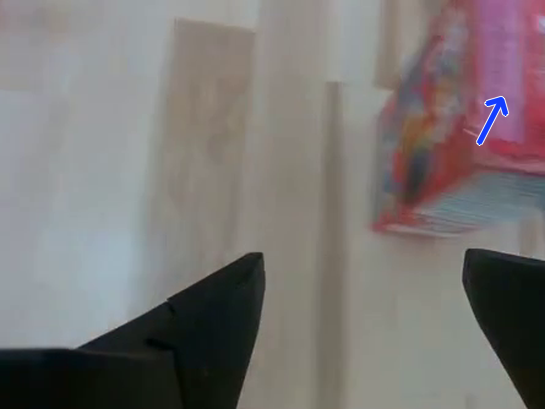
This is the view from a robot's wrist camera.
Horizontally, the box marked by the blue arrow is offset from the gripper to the right.
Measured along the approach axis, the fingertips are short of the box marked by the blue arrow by 1 in.
